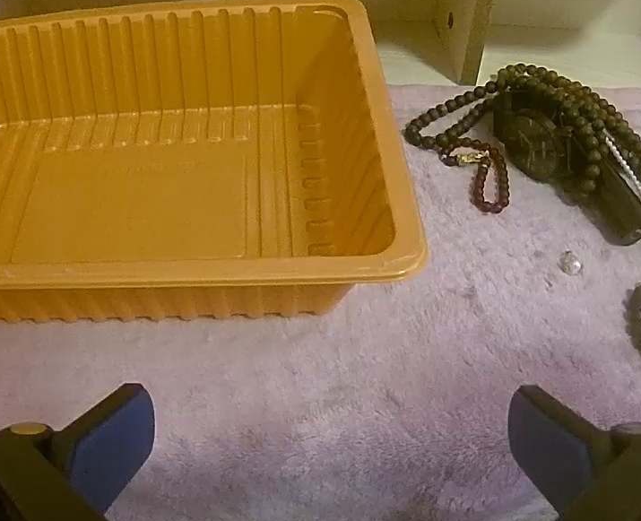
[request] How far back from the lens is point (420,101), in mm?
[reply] around 425 mm
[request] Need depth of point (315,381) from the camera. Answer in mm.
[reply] around 295 mm
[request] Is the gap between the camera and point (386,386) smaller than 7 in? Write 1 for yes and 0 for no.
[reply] 0
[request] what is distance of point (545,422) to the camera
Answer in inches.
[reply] around 4.4 in
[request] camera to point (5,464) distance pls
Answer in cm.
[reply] around 8.2 cm
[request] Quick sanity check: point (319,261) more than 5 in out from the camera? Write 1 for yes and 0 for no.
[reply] 1
